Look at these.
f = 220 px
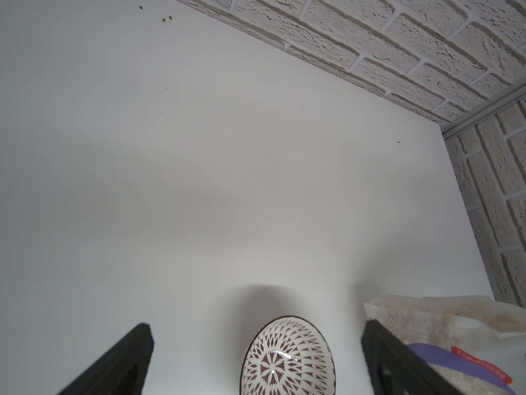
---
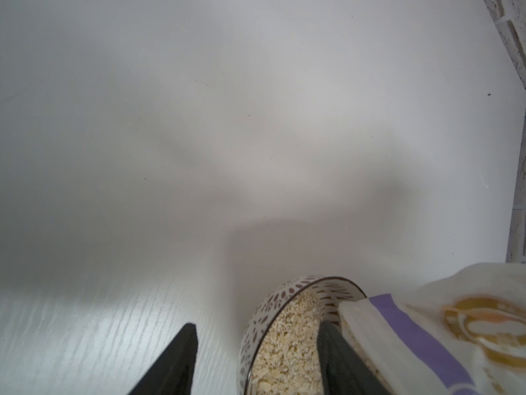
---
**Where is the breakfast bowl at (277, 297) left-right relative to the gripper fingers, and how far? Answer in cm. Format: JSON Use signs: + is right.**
{"right_cm": 1.1}

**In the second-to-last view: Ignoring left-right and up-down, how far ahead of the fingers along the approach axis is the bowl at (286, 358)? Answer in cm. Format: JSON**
{"answer_cm": 9.6}

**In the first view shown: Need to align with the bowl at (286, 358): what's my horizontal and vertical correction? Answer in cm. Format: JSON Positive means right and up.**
{"right_cm": 3.2, "up_cm": -19.2}

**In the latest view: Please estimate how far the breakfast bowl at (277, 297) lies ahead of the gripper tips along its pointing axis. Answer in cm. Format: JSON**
{"answer_cm": 3.7}

